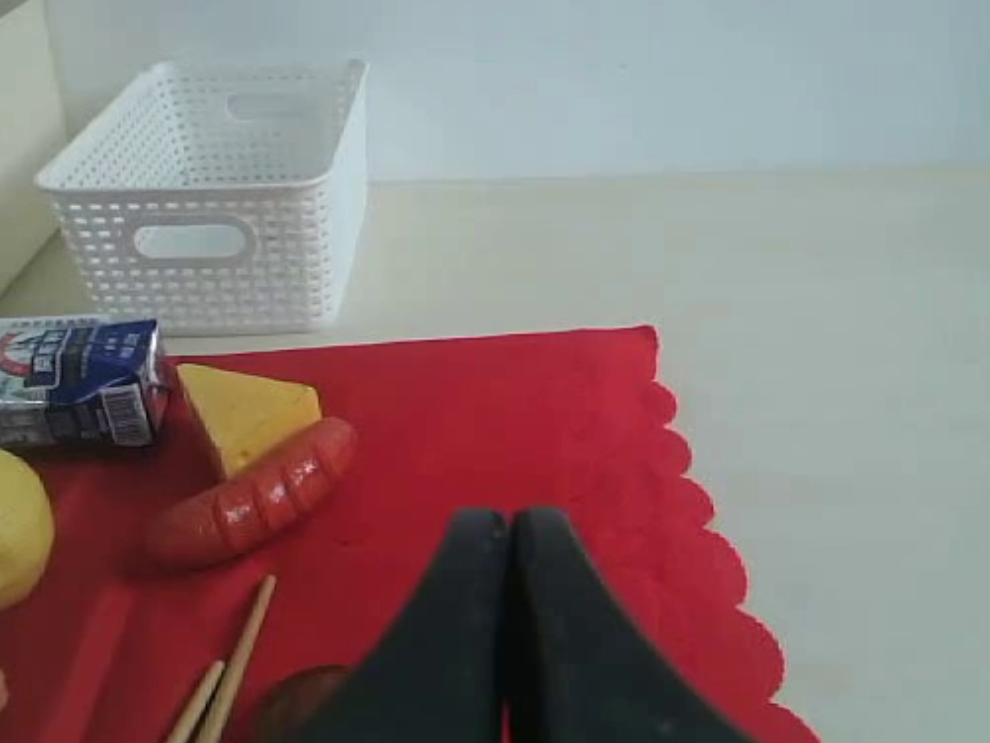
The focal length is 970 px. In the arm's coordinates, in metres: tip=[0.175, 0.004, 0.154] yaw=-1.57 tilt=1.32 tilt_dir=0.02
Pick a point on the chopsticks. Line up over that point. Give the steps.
Chopsticks: pixel (214, 726)
Spot straight below the gripper: below the picture
Error right in the picture ~ -0.099 m
Error up in the picture ~ 0.099 m
Picture right, in the arm's axes = (cos(yaw), sin(yaw)) = (cos(-1.57), sin(-1.57)) = (0.001, -1.000)
Picture up, in the arm's axes = (-sin(yaw), cos(yaw)) = (1.000, 0.001)
Move = error right * picture right + error up * picture up = -0.099 * (0.001, -1.000) + 0.099 * (1.000, 0.001) = (0.099, 0.099) m
Target = tip + move = (0.175, 0.004) + (0.099, 0.099) = (0.274, 0.103) m
Length of the move = sqrt(0.099**2 + 0.099**2) = 0.140 m
Lined up before the move (within 0.02 m)? 0.140 >= 0.02, so no
